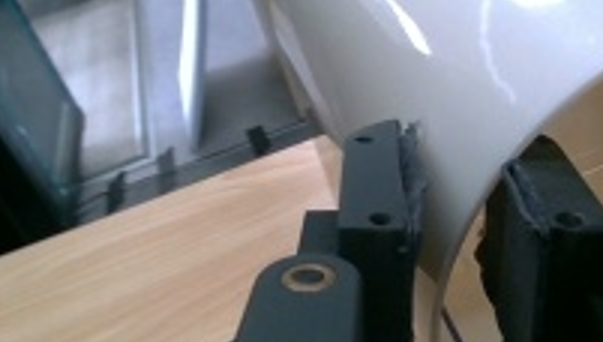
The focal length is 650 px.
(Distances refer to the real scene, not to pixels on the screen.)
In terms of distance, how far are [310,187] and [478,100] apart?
335 mm

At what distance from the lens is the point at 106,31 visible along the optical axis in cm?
274.2

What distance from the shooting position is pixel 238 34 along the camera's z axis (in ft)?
7.343

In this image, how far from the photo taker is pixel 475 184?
9.2 cm

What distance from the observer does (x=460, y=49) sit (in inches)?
4.04

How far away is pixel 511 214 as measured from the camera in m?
0.083

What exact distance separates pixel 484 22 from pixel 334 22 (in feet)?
0.218

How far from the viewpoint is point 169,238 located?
1.406 feet

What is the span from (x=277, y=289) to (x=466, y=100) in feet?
0.149

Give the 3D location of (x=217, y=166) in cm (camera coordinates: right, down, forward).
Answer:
(-20.2, -1.1, 164.9)

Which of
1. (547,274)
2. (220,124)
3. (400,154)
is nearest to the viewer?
(547,274)

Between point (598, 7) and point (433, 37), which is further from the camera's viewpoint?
point (433, 37)

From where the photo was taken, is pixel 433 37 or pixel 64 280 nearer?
pixel 433 37

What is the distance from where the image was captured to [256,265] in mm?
384

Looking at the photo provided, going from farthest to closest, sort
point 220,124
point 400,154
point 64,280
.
point 220,124 → point 64,280 → point 400,154

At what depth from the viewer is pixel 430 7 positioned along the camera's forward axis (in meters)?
0.118

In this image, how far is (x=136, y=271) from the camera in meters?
0.410

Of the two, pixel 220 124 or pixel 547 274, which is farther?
pixel 220 124

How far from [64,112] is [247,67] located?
0.535 meters

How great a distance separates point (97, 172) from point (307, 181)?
149.6 cm

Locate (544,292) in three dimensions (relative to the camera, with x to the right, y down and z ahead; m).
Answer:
(0.029, 0.015, 0.075)

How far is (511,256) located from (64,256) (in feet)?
1.329

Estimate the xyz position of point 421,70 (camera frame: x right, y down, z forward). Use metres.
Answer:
(0.021, -0.018, 0.112)
